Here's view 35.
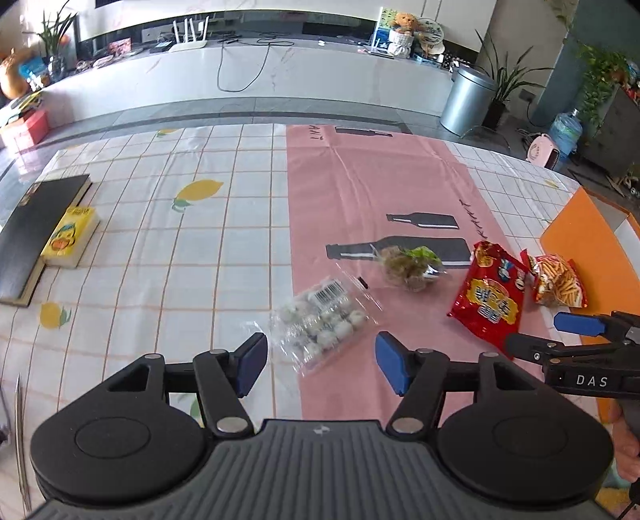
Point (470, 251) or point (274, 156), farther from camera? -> point (274, 156)
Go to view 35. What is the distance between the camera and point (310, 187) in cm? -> 36.1
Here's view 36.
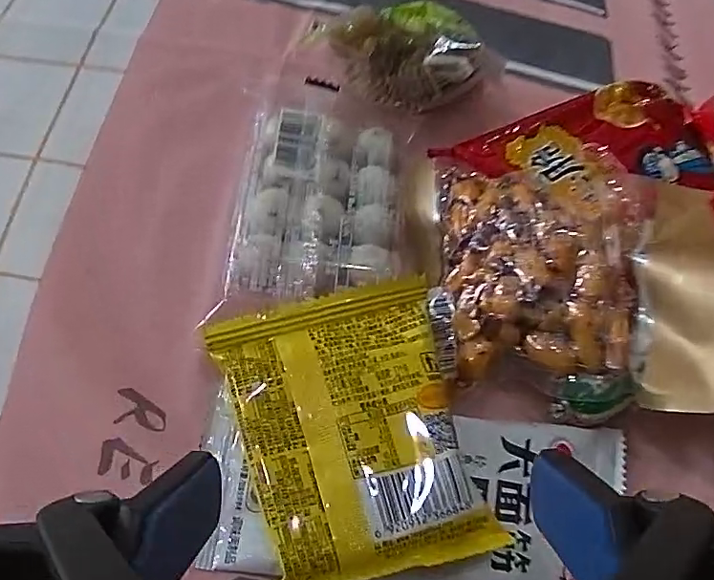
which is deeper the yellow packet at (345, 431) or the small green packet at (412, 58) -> small green packet
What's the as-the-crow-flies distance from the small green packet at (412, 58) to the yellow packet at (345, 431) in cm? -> 13.5
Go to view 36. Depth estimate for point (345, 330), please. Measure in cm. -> 21.7
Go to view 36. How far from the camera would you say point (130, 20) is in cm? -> 28.7
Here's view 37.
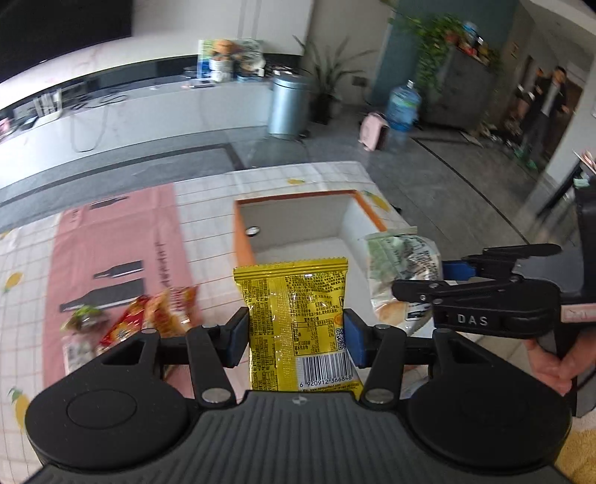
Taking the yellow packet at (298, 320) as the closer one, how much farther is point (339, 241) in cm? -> 40.0
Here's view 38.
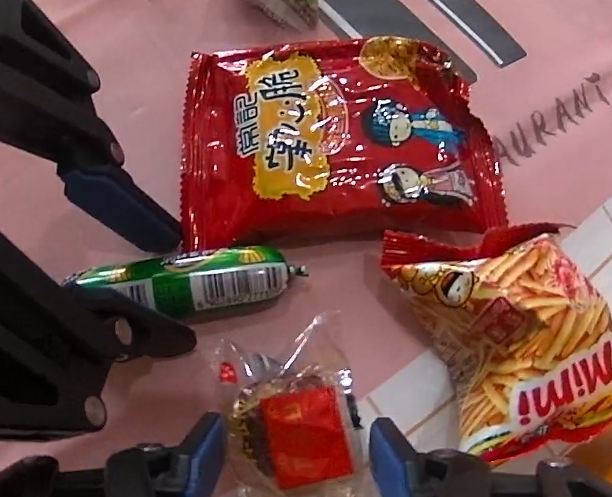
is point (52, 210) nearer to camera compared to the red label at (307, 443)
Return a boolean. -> false
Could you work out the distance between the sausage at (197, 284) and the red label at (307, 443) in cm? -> 7.0
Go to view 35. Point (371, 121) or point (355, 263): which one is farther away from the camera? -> point (371, 121)
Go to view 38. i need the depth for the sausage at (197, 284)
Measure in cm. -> 17.8
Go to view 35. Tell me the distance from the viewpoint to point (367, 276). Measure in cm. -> 29.2
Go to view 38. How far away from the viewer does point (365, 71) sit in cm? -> 19.8
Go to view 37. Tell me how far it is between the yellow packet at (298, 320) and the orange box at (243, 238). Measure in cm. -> 23.2
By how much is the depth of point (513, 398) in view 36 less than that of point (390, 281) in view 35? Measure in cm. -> 5.8
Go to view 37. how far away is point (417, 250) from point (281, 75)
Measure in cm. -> 172.3
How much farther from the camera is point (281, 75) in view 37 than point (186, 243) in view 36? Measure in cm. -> 126.5
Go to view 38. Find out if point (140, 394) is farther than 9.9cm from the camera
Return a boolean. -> true
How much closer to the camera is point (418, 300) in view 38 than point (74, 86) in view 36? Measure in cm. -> 9.2
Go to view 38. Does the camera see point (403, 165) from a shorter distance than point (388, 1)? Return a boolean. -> true
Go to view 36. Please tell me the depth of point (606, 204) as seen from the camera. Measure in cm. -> 23.4
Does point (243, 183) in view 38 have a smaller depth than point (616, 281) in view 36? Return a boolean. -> true
